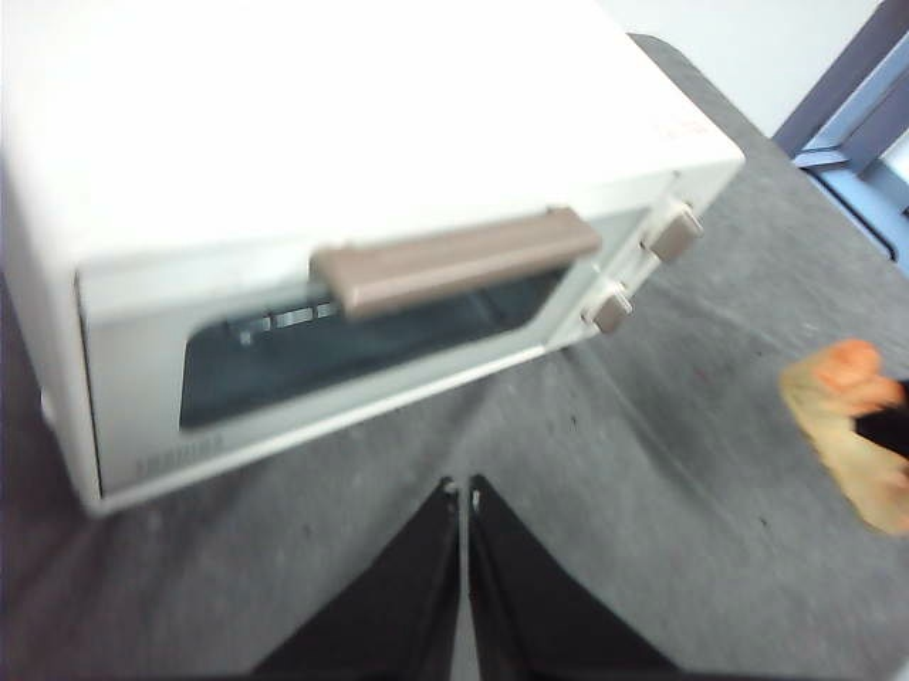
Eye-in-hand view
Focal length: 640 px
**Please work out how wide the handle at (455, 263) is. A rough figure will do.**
Around 3 centimeters across.

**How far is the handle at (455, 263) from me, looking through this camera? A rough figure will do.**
I'd estimate 25 centimeters.

